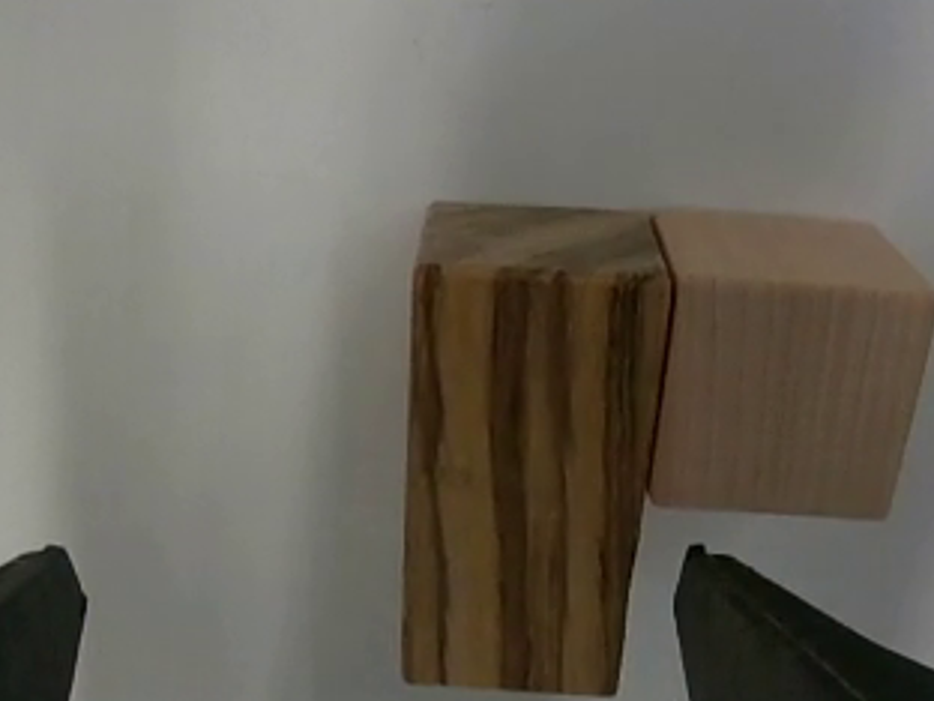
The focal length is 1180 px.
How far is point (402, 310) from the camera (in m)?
0.17
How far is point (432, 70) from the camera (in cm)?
15.0
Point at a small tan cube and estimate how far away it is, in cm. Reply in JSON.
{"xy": [803, 316], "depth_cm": 13.1}
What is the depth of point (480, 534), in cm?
14.6
